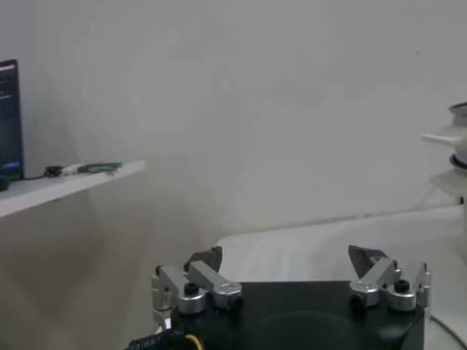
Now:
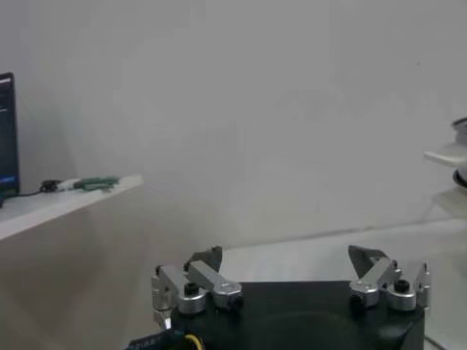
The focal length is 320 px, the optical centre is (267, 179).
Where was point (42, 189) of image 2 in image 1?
[46, 174]
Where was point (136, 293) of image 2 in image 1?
[138, 280]
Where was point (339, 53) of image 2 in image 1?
[339, 41]
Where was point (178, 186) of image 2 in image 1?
[179, 174]
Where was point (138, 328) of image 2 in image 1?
[139, 314]
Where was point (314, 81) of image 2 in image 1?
[314, 69]
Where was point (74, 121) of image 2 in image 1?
[77, 109]
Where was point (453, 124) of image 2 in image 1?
[452, 108]
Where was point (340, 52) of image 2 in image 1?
[340, 40]
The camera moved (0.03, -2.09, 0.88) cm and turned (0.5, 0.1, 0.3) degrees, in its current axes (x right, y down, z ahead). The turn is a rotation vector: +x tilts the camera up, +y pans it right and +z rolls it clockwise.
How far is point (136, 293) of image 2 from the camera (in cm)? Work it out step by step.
In image 1: (138, 280)
Lens distortion: small
With the camera's turn undone = (138, 280) rotated by (-0.5, -0.1, -0.3) degrees = (138, 284)
Disparity in y = 284 - 293 = -9 px, too small to triangulate
Depth by eye ≈ 79.3 cm
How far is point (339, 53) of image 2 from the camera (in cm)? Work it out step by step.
In image 1: (339, 41)
Lens distortion: small
With the camera's turn undone = (339, 41) rotated by (-0.5, -0.1, -0.3) degrees = (337, 44)
Disparity in y = 44 - 53 = -9 px, too small to triangulate
Depth by eye ≈ 63.4 cm
